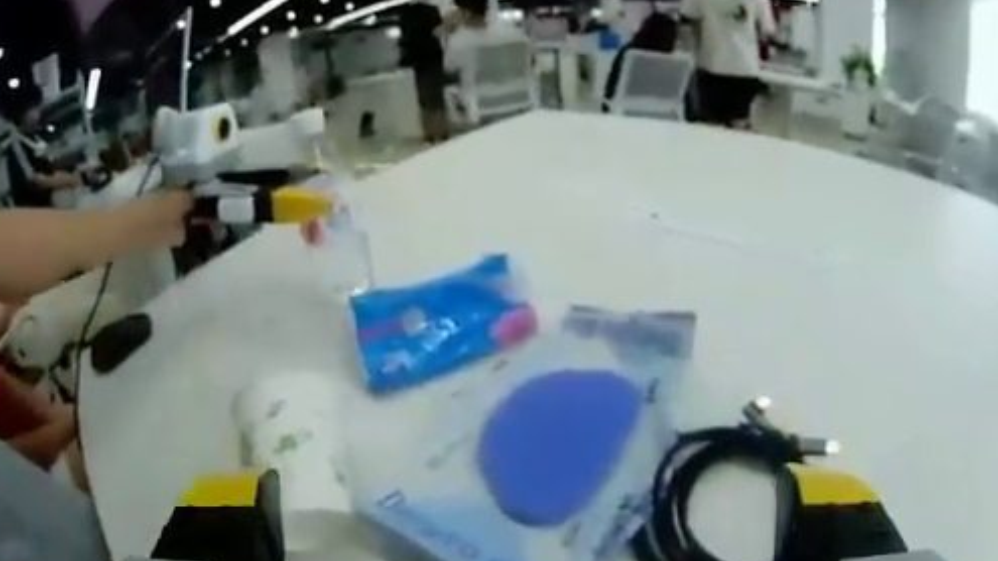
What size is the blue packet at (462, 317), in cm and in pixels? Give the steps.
Actual size: about 12.7 cm
Opposite edges: (359, 347), (524, 300)
Apparent size = sqrt((524 - 359)^2 + (347 - 300)^2) = 172 px
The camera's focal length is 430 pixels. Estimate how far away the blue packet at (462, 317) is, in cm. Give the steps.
Distance = focal length * actual size / apparent size = 430 * 12.7 / 172 = 31.8 cm
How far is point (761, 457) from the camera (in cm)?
19.9
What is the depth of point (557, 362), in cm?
27.7
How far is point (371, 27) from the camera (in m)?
4.402
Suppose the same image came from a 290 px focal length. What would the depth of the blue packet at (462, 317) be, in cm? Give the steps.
Distance = focal length * actual size / apparent size = 290 * 12.7 / 172 = 21.4 cm
